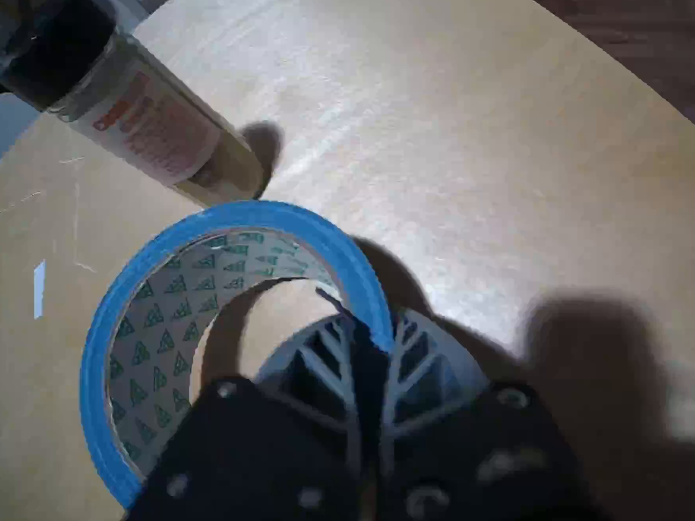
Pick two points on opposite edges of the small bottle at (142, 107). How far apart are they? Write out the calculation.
Physical span ≈ 3.8 cm
Endpoints: (105, 148), (173, 74)
Span in the image = √((173 - 105)² + (148 - 74)²) = 100 px
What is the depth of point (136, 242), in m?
0.22
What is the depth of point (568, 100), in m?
0.16
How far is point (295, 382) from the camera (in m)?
0.08
